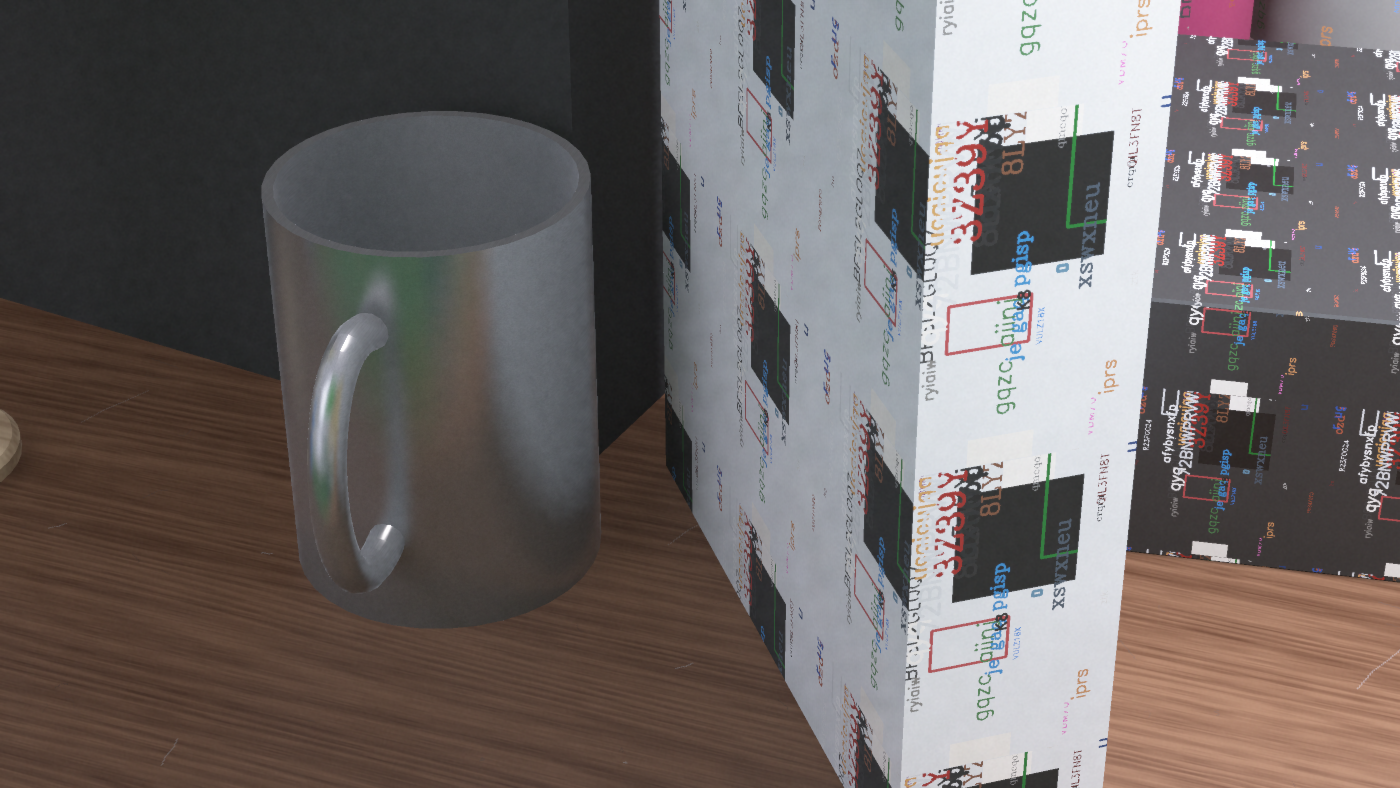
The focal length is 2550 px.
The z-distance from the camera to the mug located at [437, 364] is 64.5 cm.
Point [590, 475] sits 69.9 cm from the camera.
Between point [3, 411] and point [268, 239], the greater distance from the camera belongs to point [3, 411].
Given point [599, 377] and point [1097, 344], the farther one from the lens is point [599, 377].
